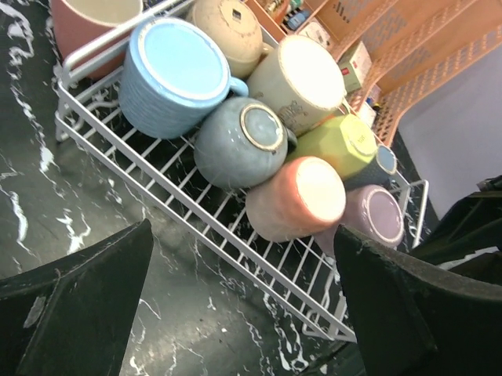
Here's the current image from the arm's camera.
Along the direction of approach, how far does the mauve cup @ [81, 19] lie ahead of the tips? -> 8.6 in
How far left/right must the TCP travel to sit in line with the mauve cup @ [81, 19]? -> left: 6.0 in
